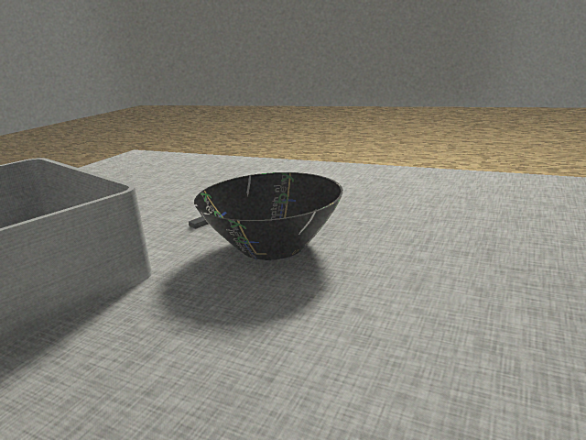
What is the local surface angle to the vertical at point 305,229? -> 34 deg
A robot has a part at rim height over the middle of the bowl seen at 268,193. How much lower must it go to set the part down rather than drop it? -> 32 millimetres
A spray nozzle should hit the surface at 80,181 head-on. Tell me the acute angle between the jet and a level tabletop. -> 0 deg
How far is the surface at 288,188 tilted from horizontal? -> 58 deg
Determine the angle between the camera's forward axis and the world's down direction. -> 68 deg
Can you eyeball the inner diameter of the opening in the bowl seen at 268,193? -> 89 millimetres
